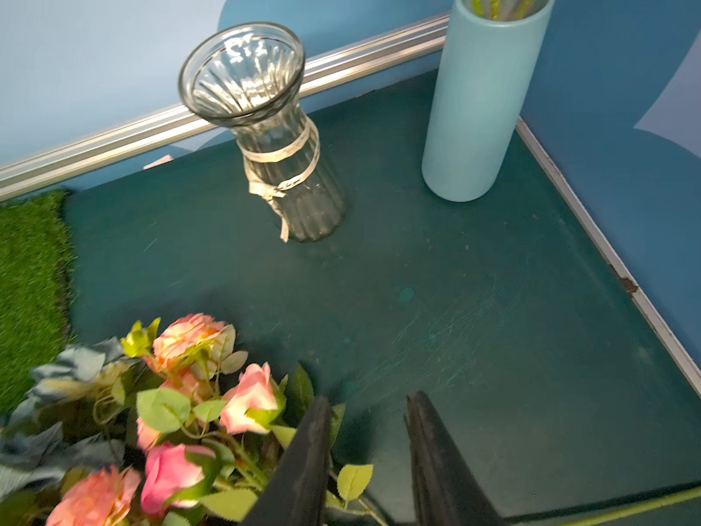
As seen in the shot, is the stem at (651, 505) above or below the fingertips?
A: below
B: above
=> A
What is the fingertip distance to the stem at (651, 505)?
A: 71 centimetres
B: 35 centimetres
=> B
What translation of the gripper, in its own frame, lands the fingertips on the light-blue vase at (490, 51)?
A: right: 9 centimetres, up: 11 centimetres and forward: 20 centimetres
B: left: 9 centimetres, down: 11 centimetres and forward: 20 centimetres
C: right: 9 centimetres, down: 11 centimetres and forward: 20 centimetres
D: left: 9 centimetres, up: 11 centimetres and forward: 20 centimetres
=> A
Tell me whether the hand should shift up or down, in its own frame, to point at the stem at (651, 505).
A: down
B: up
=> A
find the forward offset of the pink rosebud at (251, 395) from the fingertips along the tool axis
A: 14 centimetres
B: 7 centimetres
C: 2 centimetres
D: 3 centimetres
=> A
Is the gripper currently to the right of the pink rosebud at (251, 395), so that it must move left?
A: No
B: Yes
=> B
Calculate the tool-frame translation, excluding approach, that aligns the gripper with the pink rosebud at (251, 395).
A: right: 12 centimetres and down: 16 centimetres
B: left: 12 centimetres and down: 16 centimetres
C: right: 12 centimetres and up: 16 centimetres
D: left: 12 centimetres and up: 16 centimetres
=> B
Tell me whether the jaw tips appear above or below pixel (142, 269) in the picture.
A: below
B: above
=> A
